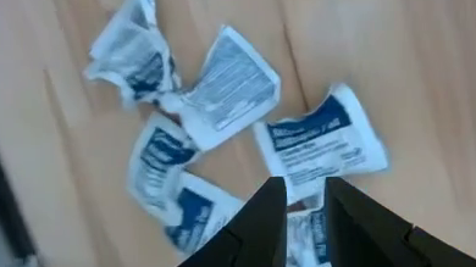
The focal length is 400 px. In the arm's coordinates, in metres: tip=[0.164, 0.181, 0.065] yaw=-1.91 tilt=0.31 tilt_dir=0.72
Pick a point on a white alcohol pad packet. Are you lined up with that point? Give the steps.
White alcohol pad packet: at (210, 206)
Spot straight below the gripper: (342, 141)
Error right in the picture: about -0.064 m
Error up in the picture: about -0.038 m
Picture right, in the arm's axes = (cos(yaw), sin(yaw)) = (cos(-1.91), sin(-1.91)) = (-0.333, -0.943)
Picture up, in the arm's axes = (-sin(yaw), cos(yaw)) = (0.943, -0.333)
Move = error right * picture right + error up * picture up = -0.064 * (-0.333, -0.943) + (-0.038) * (0.943, -0.333) = (-0.015, 0.073) m
New position = tip + move = (0.164, 0.181) + (-0.015, 0.073) = (0.149, 0.254) m
Distance to move = sqrt((-0.015)^2 + 0.073^2) = 0.075 m
Lined up (within 0.02 m)? 0.075 >= 0.02, so no
